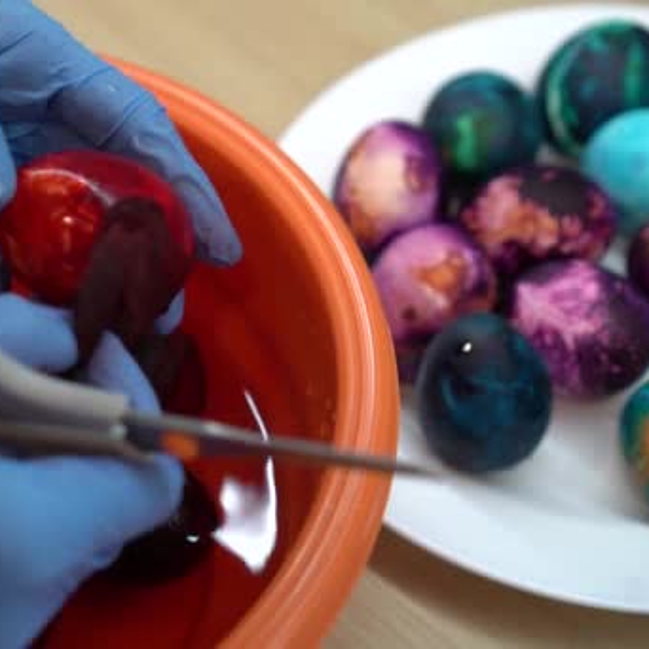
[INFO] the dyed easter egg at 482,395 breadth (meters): 0.04
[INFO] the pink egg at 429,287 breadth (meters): 0.04
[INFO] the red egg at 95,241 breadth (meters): 0.04
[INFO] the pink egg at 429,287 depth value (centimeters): 43
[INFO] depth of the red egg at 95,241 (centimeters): 33
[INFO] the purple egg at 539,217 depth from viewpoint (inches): 18
